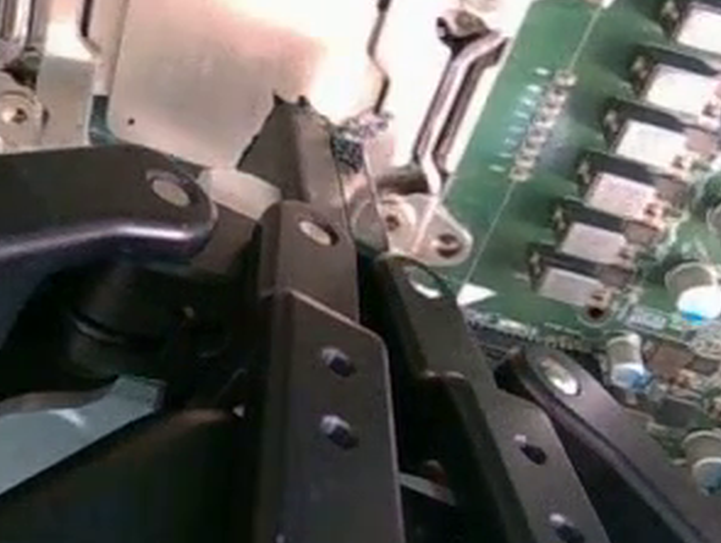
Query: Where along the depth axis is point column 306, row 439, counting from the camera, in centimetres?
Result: Around 8.0 centimetres.
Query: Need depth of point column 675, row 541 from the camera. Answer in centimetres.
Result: Point column 675, row 541 sits about 10.5 centimetres away.
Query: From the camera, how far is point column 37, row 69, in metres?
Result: Somewhere near 0.162 metres.
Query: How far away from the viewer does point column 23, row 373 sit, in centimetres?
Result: Roughly 10.2 centimetres from the viewpoint.
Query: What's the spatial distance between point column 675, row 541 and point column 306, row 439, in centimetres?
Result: Approximately 4.6 centimetres.
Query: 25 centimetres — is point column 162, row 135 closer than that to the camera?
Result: Yes
